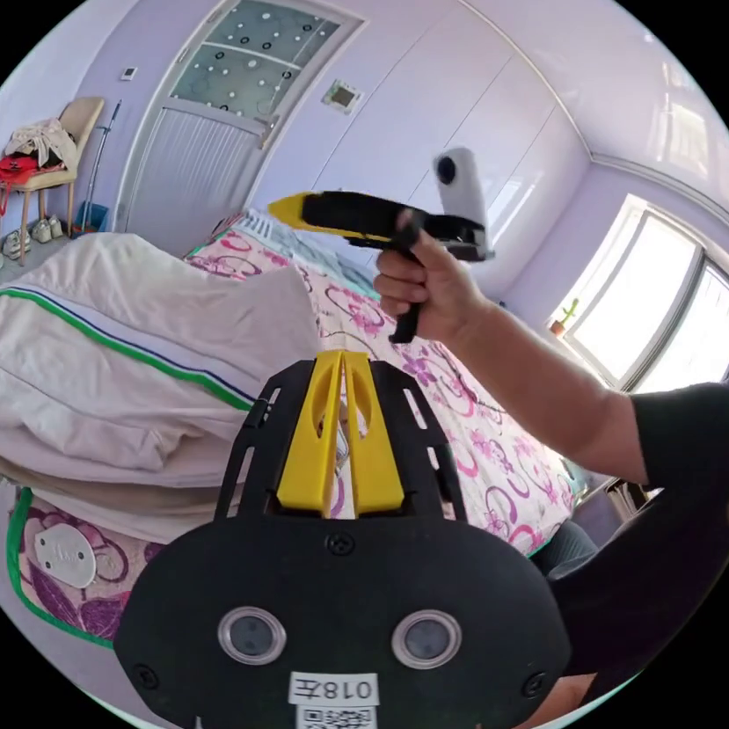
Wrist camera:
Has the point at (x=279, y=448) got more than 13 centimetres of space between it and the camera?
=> No.
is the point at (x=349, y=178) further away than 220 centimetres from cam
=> No.
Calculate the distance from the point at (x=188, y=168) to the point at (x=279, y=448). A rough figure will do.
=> 177 centimetres.
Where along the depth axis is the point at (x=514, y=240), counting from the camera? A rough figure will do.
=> 167 centimetres.
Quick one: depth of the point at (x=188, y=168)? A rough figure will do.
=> 93 centimetres.
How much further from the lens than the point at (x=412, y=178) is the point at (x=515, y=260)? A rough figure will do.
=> 54 centimetres.
